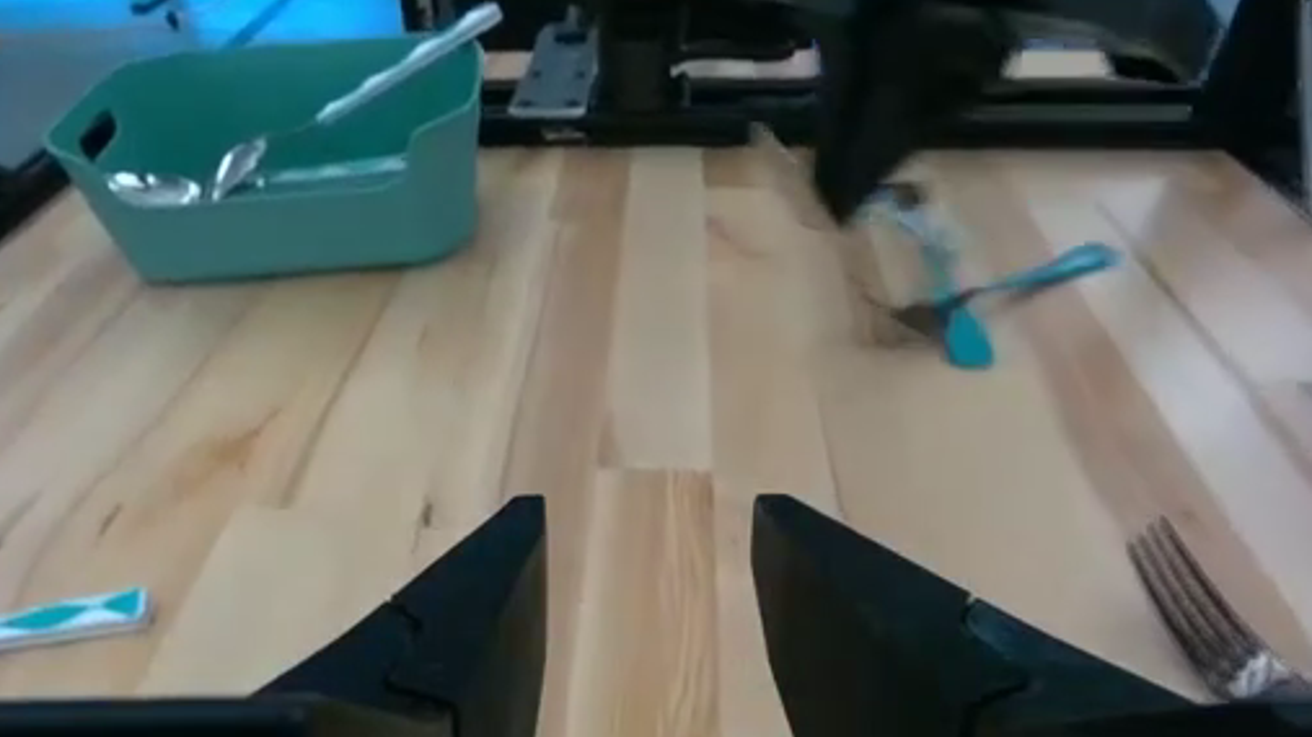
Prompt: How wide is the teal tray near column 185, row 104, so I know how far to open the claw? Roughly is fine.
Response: 19 centimetres

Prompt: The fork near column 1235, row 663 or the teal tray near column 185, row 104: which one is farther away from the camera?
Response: the teal tray

